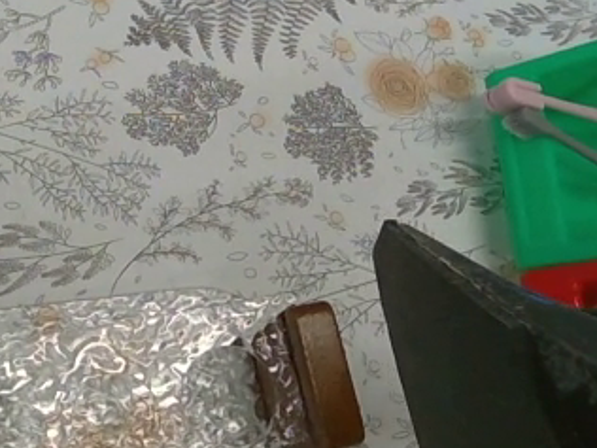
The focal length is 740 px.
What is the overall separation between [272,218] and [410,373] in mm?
284

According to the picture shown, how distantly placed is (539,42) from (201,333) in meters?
0.31

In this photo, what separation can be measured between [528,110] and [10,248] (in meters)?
0.29

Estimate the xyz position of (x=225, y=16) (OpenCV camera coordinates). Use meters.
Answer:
(-0.044, -0.128, 0.447)

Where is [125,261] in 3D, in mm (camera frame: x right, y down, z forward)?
(-91, 20, 384)

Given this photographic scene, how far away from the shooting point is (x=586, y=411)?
83mm

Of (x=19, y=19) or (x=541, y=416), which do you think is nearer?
(x=541, y=416)

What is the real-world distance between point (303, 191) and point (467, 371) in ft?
1.05

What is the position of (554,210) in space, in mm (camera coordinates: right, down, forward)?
(138, -9, 432)

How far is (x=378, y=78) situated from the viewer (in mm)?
471

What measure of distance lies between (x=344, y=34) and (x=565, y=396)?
410 millimetres

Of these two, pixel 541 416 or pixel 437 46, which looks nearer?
pixel 541 416

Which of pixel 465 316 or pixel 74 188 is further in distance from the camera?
pixel 74 188

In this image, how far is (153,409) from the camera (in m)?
0.37

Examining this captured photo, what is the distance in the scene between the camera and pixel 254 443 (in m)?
0.38

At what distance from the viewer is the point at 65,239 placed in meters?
0.38

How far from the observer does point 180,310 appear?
38.7 centimetres

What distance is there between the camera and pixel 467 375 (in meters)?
0.11

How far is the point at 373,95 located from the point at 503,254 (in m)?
0.12

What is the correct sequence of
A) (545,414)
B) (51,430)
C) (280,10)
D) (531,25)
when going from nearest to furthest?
(545,414) → (51,430) → (280,10) → (531,25)

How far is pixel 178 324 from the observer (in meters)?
0.38

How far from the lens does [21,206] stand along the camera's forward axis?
373 mm

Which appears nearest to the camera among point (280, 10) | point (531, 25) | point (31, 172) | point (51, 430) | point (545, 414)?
point (545, 414)
